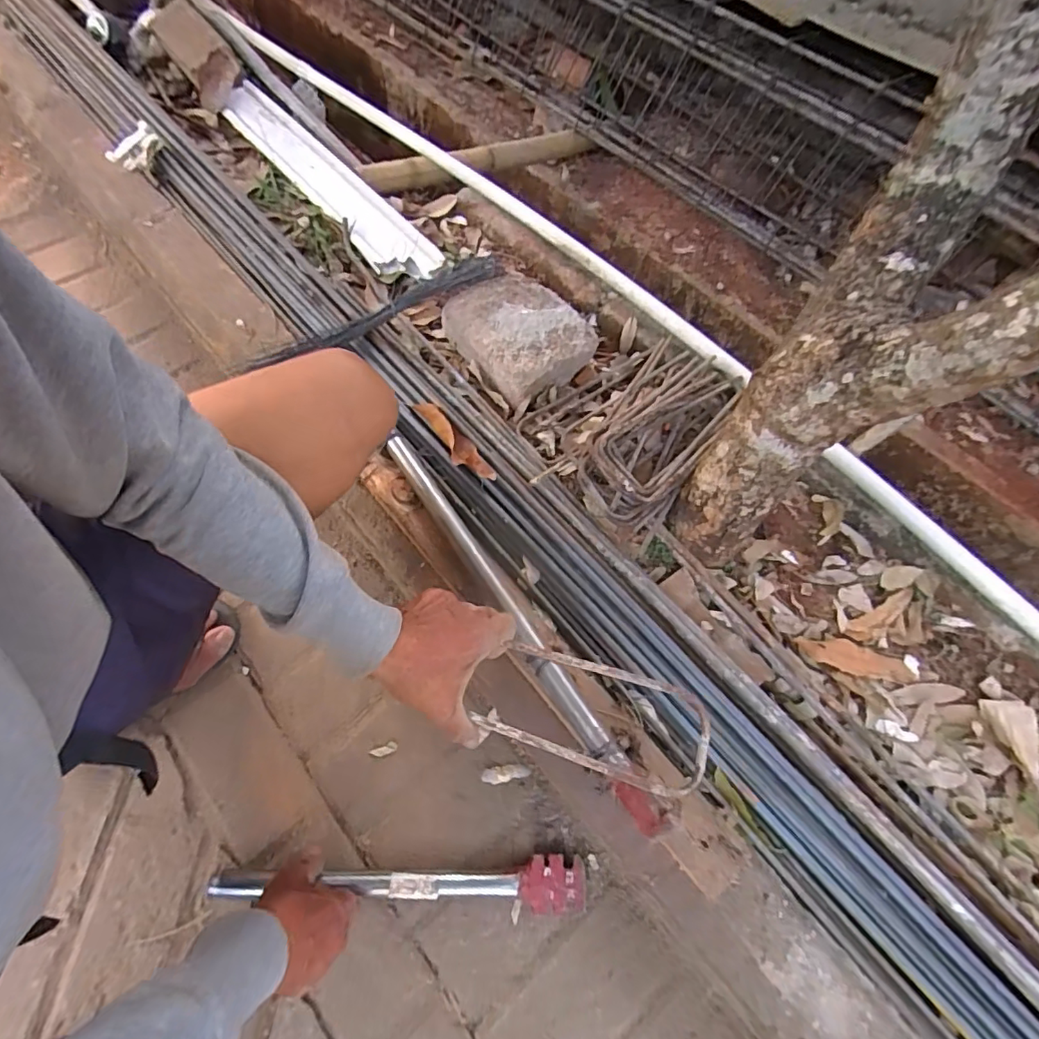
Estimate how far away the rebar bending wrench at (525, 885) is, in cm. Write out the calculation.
Edges: (208, 885), (585, 883)
True size across the view ≈ 40.4 cm
Size in pixels = √((585 − 208)² + (885 − 883)²) = 377 px
Focal length ≈ 540 px
Distance from the camera = focal length × true size ÷ size in pixels = 540 × 40.4 ÷ 377 = 57.9 cm
